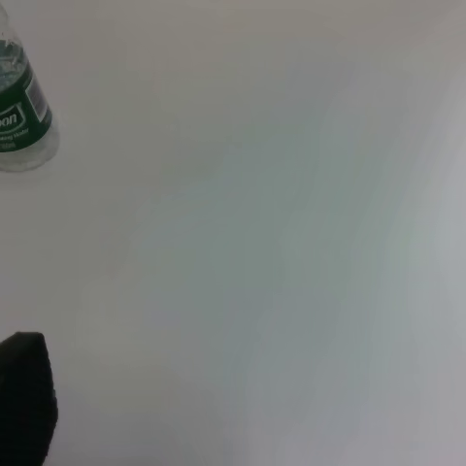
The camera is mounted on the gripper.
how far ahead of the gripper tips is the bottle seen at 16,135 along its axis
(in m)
0.26 metres
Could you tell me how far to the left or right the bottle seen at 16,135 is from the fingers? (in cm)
17 centimetres to the left
